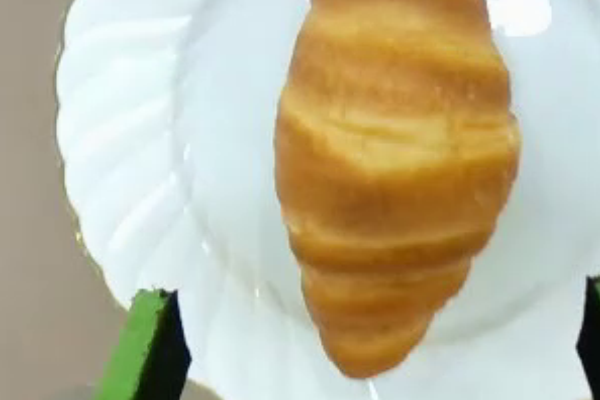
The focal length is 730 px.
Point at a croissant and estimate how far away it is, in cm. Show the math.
Pixel: (396, 136)
Endpoints: (279, 108), (514, 174)
Size in the image = sqrt((514 - 279)^2 + (174 - 108)^2) = 244 px
Physical size: about 6.7 cm
Distance from the camera = focal length * physical size / size in the image = 730 * 6.7 / 244 = 20.0 cm
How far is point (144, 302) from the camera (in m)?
0.14
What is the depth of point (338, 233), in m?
0.19
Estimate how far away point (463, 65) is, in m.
0.19
